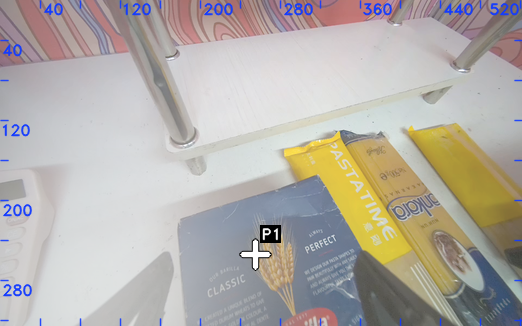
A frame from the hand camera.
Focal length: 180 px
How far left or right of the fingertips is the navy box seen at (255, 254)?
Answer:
Roughly 0.5 cm to the left.
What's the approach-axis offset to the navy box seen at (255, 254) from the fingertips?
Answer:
3.6 cm along the approach axis.
